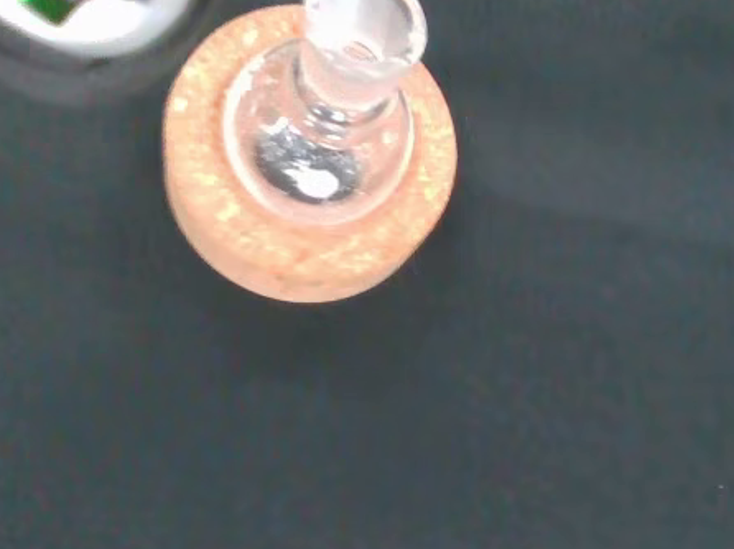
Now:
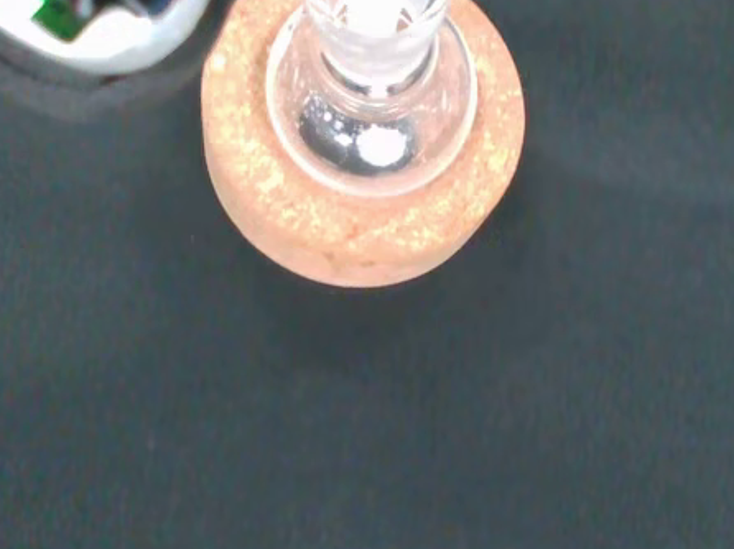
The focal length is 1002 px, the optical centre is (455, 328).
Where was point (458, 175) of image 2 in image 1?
[396, 205]
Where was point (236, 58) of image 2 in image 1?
[196, 101]
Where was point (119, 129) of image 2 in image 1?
[84, 154]
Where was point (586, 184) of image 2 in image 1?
[512, 208]
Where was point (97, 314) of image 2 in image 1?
[65, 326]
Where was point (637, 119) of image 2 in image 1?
[558, 148]
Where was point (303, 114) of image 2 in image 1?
[257, 150]
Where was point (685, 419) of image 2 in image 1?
[596, 420]
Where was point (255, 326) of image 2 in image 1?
[211, 336]
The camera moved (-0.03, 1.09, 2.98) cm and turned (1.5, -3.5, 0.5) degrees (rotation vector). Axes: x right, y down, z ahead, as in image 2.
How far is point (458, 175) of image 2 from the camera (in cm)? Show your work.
In image 1: (396, 205)
Lens distortion: small
Corrected for the turn = (396, 205) rotated by (-1.5, 3.5, -0.5) degrees = (456, 232)
Shift in y = 232 - 175 = 57 px
Pixels from centre = 232 - 328 = -96 px
Depth = (focal length * move down - pixels from centre * move ahead) / shift = (1002 * 1.09 - (-96) * 2.98) / 57 = (1092.18 - (-286.08)) / 57 = 1378.26 / 57 = 24.2 cm
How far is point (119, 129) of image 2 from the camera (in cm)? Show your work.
In image 1: (84, 154)
Lens distortion: small
Corrected for the turn = (84, 154) rotated by (-1.5, 3.5, -0.5) degrees = (152, 187)
Shift in y = 187 - 129 = 58 px
Pixels from centre = 187 - 328 = -141 px
Depth = (focal length * move down - pixels from centre * move ahead) / shift = (1002 * 1.09 - (-141) * 2.98) / 58 = (1092.18 - (-420.18)) / 58 = 1512.36 / 58 = 26.1 cm
